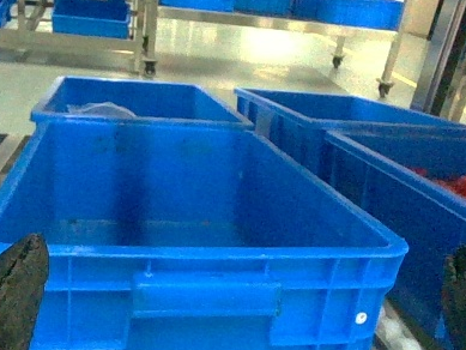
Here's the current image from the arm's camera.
The gripper's remaining advance to be level with the blue crate seen at (186, 265) is 17.5 centimetres.
The horizontal offset in the image from the tool tip to the blue crate seen at (186, 265) is 0.9 centimetres to the left.
